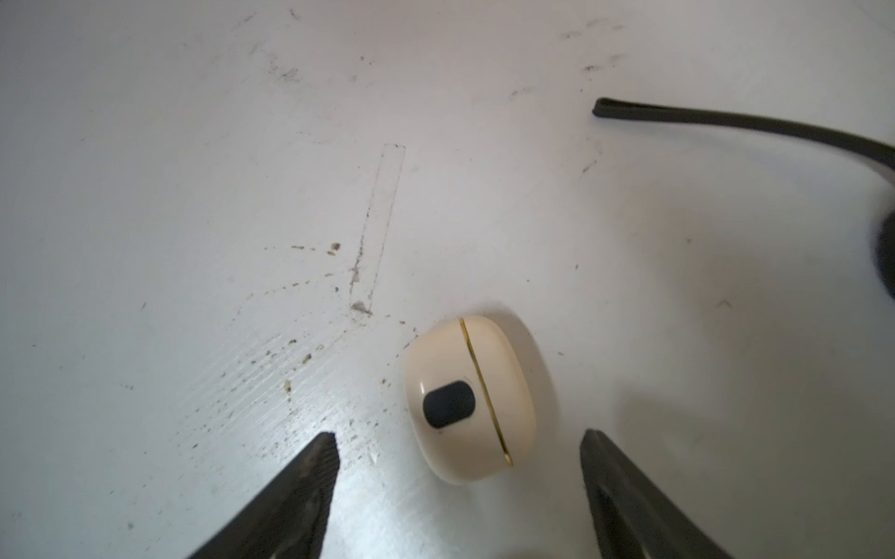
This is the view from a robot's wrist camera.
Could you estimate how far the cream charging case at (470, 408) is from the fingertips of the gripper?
0.7 inches
